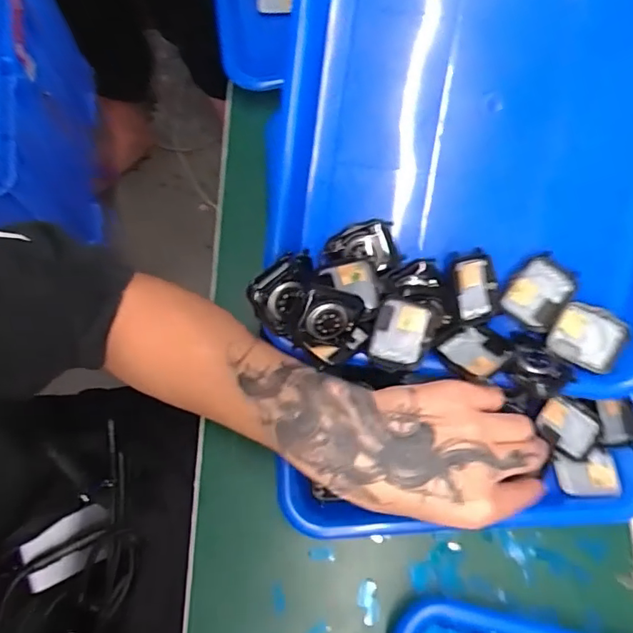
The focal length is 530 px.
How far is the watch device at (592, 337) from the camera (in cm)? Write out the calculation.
Endpoints: (556, 319), (619, 353)
Physical size ≈ 4.6 cm
Size in the image = √((619 - 556)² + (353 - 319)²) = 72 px
Distance from the camera = focal length · physical size / size in the image = 530 · 4.6 / 72 = 33.9 cm
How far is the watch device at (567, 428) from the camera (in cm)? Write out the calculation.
Endpoints: (540, 410), (595, 444)
Physical size ≈ 4.6 cm
Size in the image = √((595 - 540)² + (444 - 410)²) = 65 px
Distance from the camera = focal length · physical size / size in the image = 530 · 4.6 / 65 = 37.5 cm
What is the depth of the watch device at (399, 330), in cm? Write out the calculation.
Endpoints: (411, 302), (390, 368)
Physical size ≈ 4.3 cm
Size in the image = √((411 - 390)² + (368 - 302)²) = 69 px
Distance from the camera = focal length · physical size / size in the image = 530 · 4.3 / 69 = 33.0 cm
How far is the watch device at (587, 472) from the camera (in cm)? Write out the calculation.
Endpoints: (554, 472), (617, 472)
Physical size ≈ 4.3 cm
Size in the image = 617 - 554 = 63 px
Distance from the camera = focal length · physical size / size in the image = 530 · 4.3 / 63 = 36.2 cm
